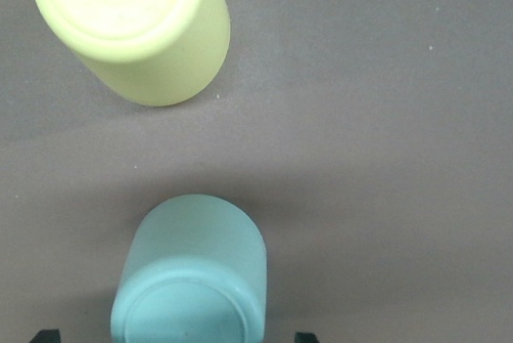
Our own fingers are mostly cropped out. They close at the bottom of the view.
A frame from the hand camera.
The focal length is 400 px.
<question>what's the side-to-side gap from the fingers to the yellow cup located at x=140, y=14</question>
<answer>0.011 m to the left</answer>
